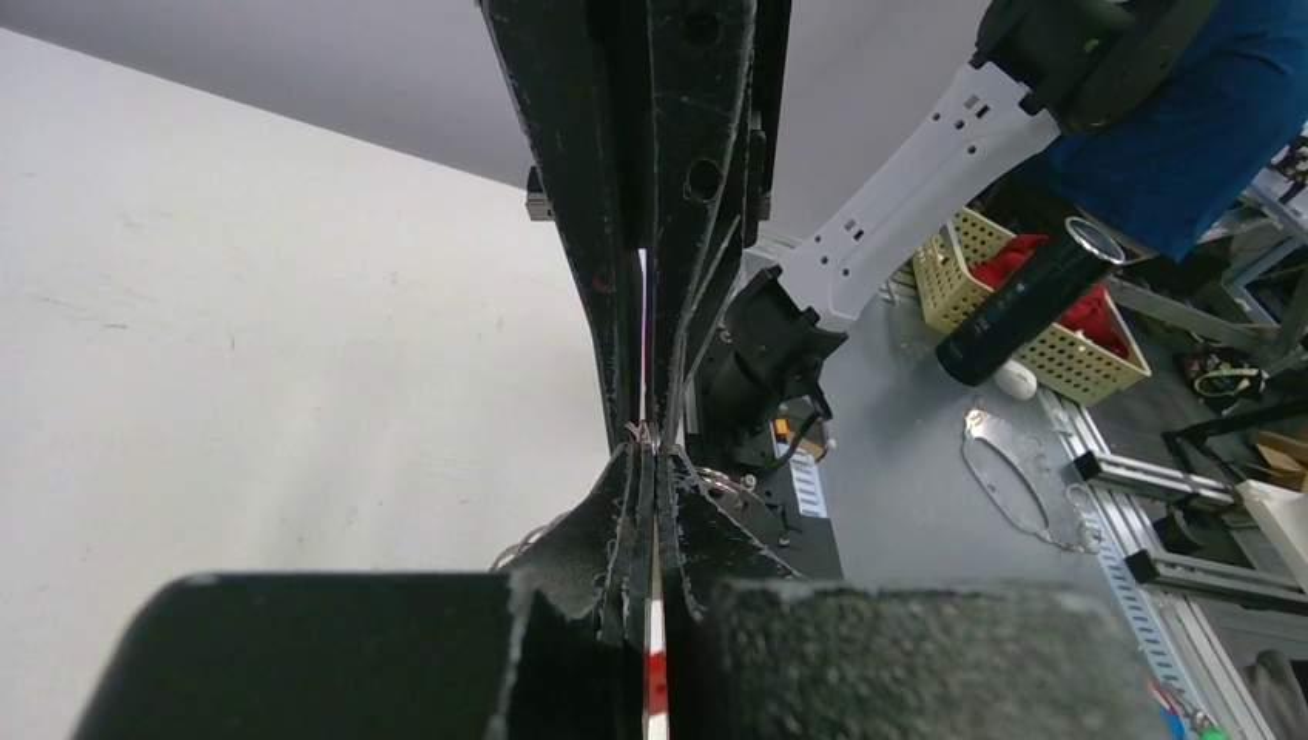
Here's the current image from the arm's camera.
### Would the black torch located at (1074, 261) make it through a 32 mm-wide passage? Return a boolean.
False

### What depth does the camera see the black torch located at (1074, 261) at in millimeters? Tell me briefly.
Close to 682 mm.

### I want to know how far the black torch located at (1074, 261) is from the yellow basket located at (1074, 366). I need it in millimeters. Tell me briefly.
That's roughly 229 mm.

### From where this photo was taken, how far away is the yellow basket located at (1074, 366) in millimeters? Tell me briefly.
Close to 854 mm.

